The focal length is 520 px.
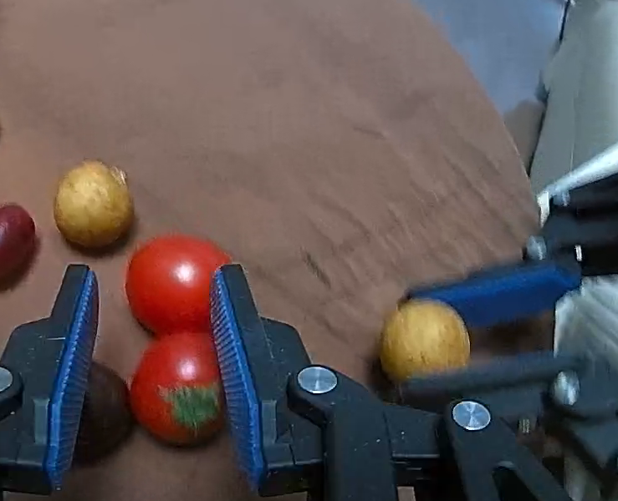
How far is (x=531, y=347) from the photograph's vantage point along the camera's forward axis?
0.205 metres

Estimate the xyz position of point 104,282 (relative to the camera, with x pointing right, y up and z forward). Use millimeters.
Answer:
(-66, -12, 160)

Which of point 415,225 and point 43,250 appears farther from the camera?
point 415,225

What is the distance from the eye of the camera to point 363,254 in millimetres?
200

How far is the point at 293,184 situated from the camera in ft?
0.676

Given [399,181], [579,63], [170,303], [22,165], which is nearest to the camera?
[170,303]

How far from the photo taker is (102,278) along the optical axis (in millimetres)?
161

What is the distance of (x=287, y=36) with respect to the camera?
10.10 inches

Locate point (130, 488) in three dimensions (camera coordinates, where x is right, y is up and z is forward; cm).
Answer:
(-4.6, -7.1, 13.2)

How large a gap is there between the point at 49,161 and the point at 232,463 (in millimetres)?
128

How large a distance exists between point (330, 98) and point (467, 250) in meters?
0.096

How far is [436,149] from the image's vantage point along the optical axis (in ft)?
0.805

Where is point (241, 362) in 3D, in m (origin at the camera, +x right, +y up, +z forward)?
(-0.012, -0.021, 0.095)

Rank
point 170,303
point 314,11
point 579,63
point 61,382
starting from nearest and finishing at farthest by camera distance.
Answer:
point 61,382 → point 170,303 → point 314,11 → point 579,63

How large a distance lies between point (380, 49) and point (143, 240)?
0.181 meters

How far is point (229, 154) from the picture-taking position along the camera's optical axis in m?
0.204

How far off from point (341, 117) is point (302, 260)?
8.2 centimetres

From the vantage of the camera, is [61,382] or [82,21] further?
[82,21]

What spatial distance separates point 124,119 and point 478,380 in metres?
0.164

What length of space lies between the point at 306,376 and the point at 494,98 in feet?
4.095

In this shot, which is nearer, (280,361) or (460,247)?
(280,361)

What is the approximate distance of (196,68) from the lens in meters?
0.224

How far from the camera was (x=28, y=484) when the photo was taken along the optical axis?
6.8 cm
